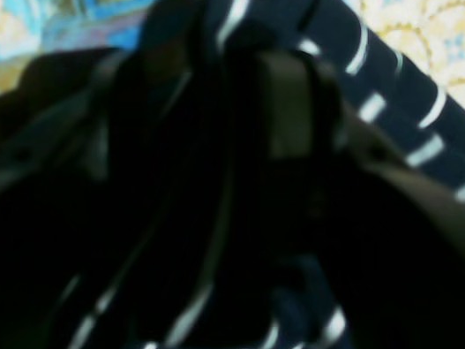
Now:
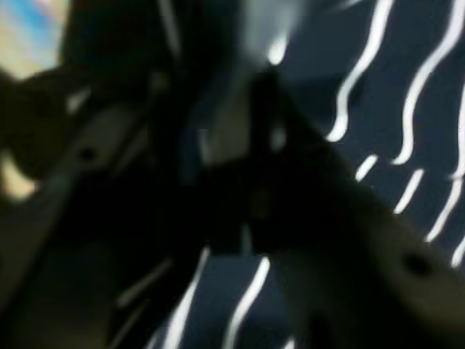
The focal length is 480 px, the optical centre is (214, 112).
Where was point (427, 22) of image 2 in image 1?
hidden
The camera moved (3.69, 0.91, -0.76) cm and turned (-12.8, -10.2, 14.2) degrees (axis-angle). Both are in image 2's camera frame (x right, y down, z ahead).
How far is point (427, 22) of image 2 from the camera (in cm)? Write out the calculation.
Match in image 1: hidden, so can't triangulate
Estimated depth ≈ 16.5 cm
